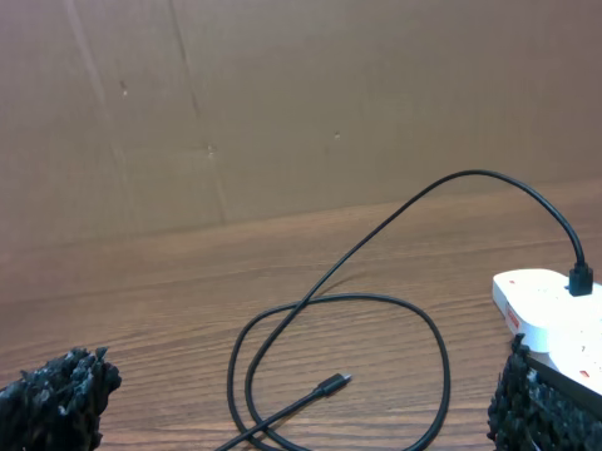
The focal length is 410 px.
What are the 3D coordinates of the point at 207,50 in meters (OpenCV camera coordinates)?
(-0.127, -0.238, 0.552)

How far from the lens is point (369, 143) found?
59.1 cm

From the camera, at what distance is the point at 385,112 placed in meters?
0.57

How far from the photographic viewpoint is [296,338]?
0.38 meters

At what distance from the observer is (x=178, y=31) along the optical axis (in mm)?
544

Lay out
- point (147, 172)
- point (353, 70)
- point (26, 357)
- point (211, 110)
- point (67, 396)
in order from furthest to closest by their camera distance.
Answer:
point (147, 172) → point (211, 110) → point (353, 70) → point (26, 357) → point (67, 396)

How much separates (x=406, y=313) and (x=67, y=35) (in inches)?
22.41

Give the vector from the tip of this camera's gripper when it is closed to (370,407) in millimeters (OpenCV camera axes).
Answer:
(51, 101, 207)

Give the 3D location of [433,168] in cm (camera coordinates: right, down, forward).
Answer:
(19.7, -8.5, 60.2)

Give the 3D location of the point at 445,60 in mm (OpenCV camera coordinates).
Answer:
(194, -220, 538)

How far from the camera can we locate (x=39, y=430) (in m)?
0.07

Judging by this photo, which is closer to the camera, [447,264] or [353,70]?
[447,264]

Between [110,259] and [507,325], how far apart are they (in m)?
0.53

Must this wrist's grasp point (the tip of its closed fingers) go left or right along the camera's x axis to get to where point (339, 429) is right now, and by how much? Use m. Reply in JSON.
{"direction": "right", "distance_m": 0.027}

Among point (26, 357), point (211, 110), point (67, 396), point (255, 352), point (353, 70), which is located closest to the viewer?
point (67, 396)

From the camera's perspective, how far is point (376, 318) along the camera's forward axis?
38.8 centimetres

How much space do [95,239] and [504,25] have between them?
688 millimetres

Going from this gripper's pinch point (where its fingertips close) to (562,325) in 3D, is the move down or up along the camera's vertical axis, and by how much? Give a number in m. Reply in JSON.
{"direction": "down", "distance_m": 0.034}

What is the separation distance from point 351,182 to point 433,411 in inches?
15.15

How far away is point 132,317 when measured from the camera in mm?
459

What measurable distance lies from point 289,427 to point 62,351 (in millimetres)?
272

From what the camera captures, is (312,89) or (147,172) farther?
(147,172)

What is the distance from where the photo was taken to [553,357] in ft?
0.93

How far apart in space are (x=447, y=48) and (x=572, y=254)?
301 millimetres

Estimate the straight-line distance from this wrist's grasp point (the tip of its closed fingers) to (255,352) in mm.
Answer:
294

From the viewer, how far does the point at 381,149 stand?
1.949 feet

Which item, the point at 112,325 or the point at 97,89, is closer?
the point at 112,325
